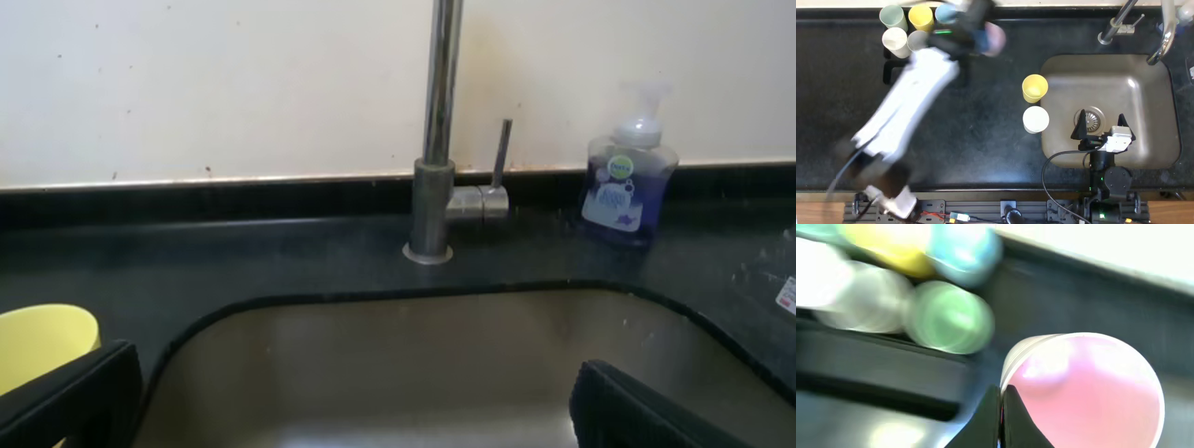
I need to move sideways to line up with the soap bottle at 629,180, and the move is 26.7 cm to the right.
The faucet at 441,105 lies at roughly 37.2 cm from the camera.
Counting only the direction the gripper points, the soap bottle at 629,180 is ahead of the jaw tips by 34.6 cm.
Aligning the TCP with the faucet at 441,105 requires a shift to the right.
